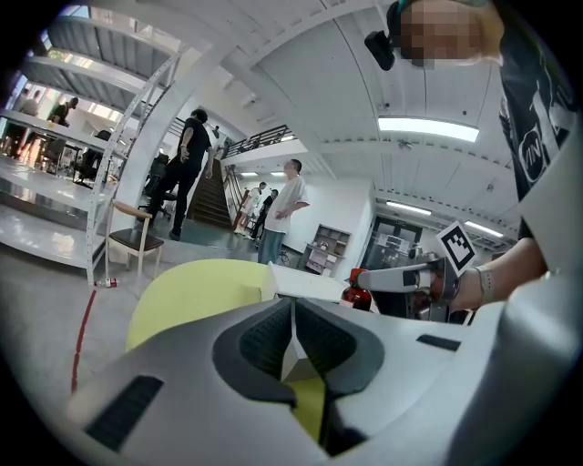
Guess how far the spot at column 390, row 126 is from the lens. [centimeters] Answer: 117.9
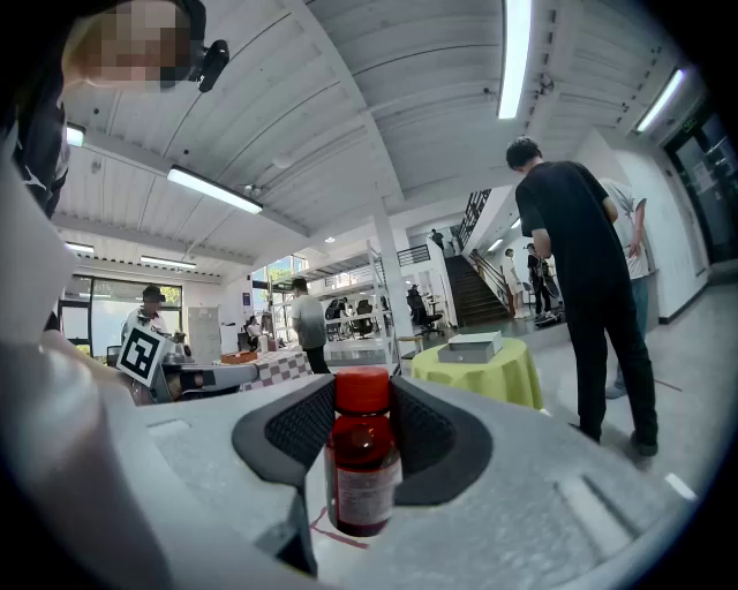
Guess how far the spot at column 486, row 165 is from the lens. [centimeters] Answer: 201.0
